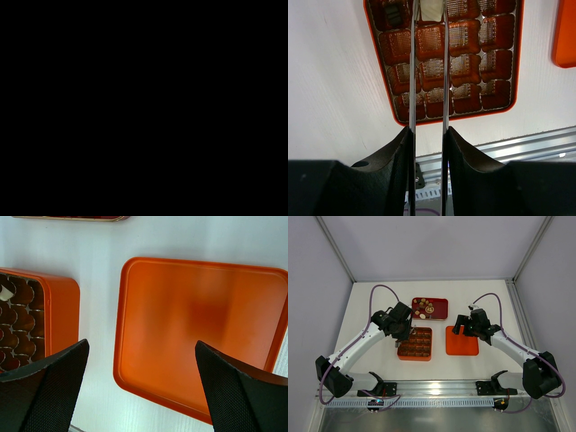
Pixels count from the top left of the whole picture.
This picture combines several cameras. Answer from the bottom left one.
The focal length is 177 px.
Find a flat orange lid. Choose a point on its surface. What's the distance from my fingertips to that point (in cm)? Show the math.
Where the fingertips would meet: at (141, 345), depth ≈ 14.9 cm
Flat orange lid: at (203, 333), depth ≈ 20.6 cm
Ahead = object depth - fingertip depth = 20.6 - 14.9 = 5.7 cm
Right of the fingertips ≈ 7.1 cm
Down from the fingertips ≈ -0.7 cm
Distance = √(ahead² + right² + down²) = √(5.7² + 7.1² + (-0.7)²) = 9.1 cm
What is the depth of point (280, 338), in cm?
17.5
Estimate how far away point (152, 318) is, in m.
0.229
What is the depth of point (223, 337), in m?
0.197
